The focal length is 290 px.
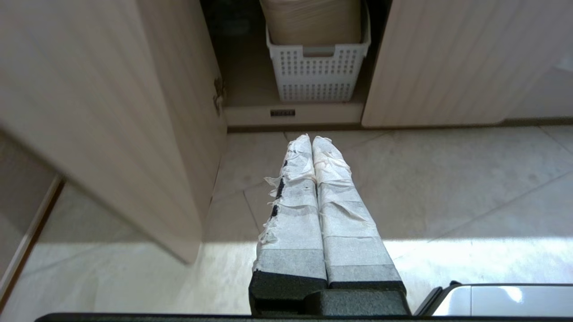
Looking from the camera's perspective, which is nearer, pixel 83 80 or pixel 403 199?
pixel 83 80

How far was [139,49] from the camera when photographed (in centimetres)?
42.9

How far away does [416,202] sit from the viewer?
773mm

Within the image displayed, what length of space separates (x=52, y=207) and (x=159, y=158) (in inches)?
22.24

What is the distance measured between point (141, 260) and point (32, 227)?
313 mm

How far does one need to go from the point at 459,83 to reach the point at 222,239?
2.358 ft

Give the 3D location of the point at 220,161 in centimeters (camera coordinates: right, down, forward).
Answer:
(-19.9, -1.2, 87.4)

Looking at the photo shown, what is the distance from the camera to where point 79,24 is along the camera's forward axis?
32.0cm

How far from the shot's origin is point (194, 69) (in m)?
0.616

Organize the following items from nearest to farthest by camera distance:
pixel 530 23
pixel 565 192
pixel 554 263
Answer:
pixel 530 23, pixel 554 263, pixel 565 192

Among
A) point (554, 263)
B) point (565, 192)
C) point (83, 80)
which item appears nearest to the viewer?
point (83, 80)

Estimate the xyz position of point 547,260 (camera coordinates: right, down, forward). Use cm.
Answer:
(61.9, 22.5, 67.5)

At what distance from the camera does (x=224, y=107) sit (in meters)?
0.826

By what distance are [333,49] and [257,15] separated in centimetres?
52.7

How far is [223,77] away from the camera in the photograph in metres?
0.960

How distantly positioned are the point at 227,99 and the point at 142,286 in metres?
0.563

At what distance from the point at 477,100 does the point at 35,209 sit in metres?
1.218

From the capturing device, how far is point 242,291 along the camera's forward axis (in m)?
0.677

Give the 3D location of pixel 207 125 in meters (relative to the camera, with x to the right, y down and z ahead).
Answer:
(-0.192, -0.097, 0.701)

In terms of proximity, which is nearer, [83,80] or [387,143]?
[83,80]

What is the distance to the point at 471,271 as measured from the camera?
67.1 centimetres

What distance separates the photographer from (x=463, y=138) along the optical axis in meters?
0.877
